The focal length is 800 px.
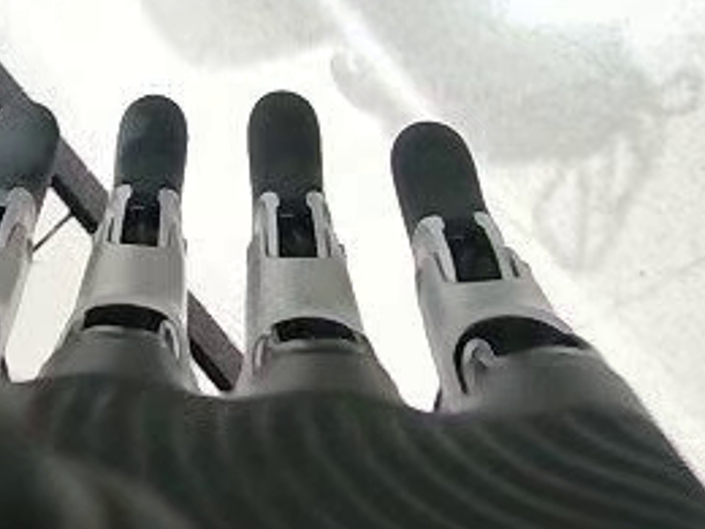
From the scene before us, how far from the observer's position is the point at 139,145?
142mm

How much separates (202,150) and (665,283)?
1.085 ft

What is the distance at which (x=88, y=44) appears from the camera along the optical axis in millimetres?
579

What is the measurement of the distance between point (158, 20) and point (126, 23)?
1.04 inches

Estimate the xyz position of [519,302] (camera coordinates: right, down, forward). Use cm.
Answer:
(1.9, 0.4, 10.4)

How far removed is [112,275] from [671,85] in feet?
1.697

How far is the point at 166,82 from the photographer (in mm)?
588

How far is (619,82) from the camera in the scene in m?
0.561

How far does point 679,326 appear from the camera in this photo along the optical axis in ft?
2.069

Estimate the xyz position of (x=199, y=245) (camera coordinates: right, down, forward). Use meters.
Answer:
(-0.118, -0.013, 0.628)

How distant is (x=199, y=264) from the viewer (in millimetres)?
633

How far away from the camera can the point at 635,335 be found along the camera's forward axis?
0.638m

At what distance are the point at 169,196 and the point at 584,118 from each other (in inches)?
19.07

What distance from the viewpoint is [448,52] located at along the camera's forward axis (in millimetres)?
563

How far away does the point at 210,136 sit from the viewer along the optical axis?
23.67 inches

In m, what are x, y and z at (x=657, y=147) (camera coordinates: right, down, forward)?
(0.192, -0.079, 0.578)
